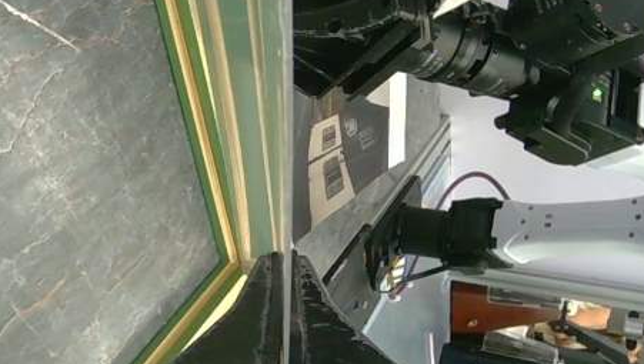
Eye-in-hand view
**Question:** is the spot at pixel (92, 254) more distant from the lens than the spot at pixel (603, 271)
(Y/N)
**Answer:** N

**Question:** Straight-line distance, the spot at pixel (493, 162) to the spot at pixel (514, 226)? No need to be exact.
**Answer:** Best guess: 37 cm.

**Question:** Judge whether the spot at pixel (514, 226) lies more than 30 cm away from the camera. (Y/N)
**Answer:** Y

